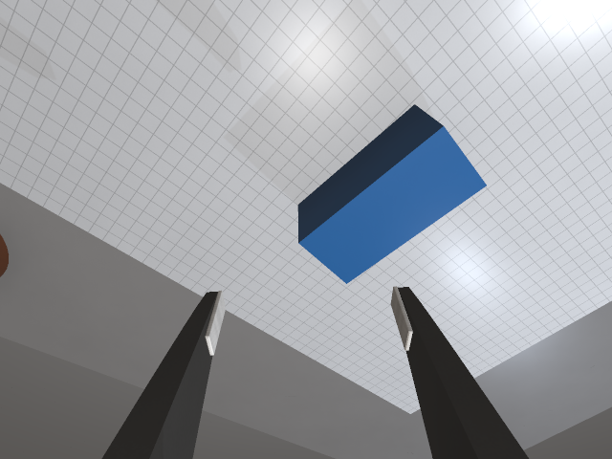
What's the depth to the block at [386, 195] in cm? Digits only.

18.8

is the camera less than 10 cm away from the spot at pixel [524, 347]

Nope

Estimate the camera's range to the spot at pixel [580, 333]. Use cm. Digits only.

32.5

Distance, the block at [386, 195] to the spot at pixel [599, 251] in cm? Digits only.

21.0

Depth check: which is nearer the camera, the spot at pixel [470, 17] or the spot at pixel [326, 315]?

spot at pixel [470, 17]

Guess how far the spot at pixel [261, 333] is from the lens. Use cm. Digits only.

31.4

